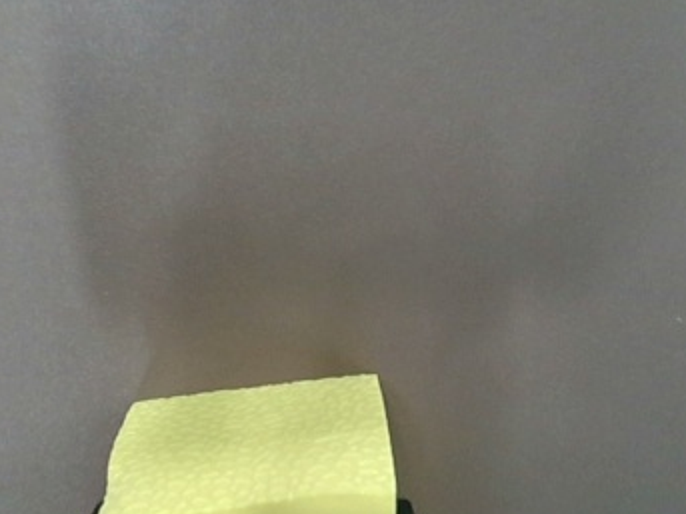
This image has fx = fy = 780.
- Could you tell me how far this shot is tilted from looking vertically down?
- 14°
